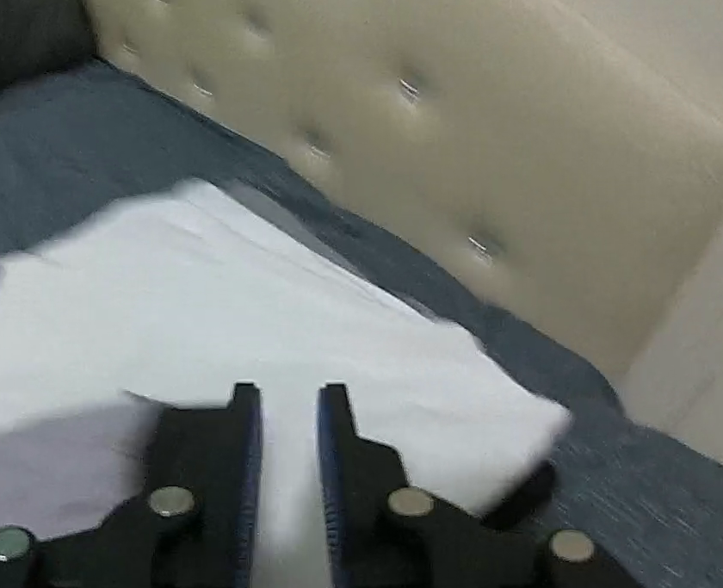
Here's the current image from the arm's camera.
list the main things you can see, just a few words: headboard, dark bedding, white cloth, black gripper
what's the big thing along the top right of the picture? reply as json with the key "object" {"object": "cream tufted headboard"}
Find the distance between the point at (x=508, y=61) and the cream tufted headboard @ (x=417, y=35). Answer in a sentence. The distance is about 0.075 metres.
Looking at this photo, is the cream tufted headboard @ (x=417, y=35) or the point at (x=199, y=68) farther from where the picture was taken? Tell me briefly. the point at (x=199, y=68)
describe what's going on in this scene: a black two-fingered gripper is held over a bed with dark blue-grey bedding. a white piece of fabric is spread out under it, and a cream headboard with shiny buttons runs along the back.
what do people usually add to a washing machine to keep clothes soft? fabric softener
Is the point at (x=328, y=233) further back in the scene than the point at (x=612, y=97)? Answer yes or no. Yes
